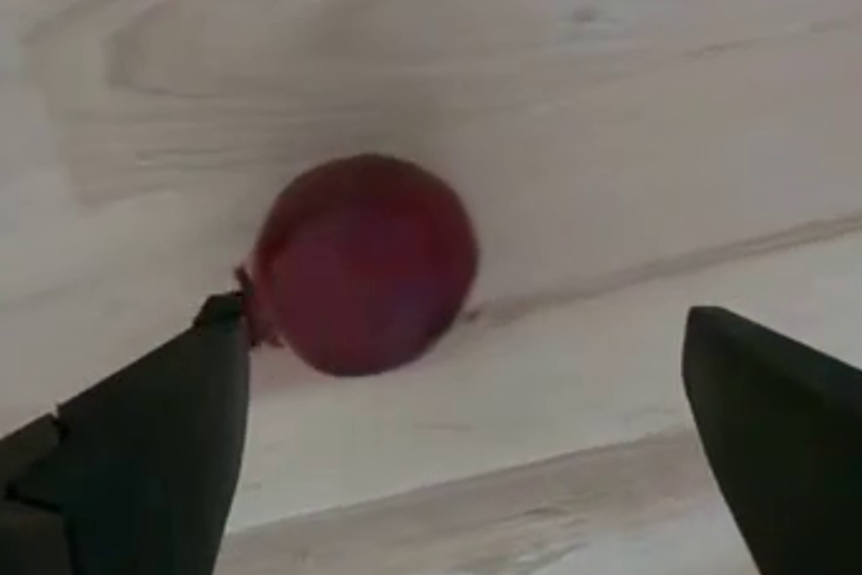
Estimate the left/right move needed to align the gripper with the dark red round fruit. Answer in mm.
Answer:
left by 16 millimetres
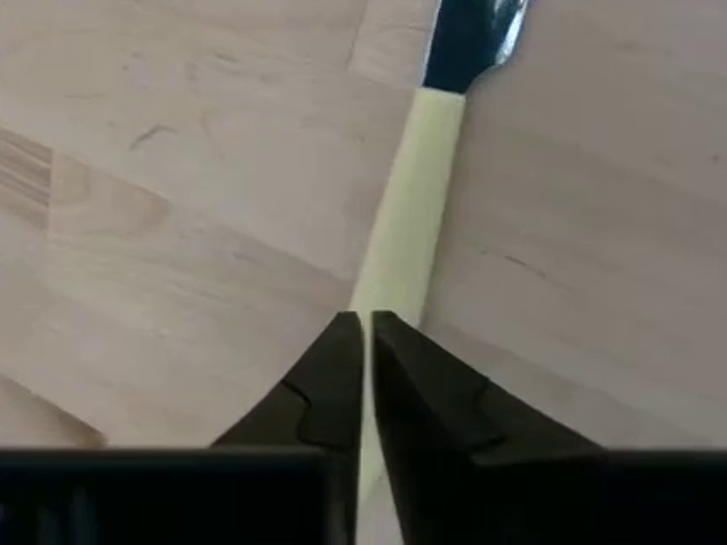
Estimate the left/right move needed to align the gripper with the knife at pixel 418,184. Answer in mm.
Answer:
right by 13 millimetres
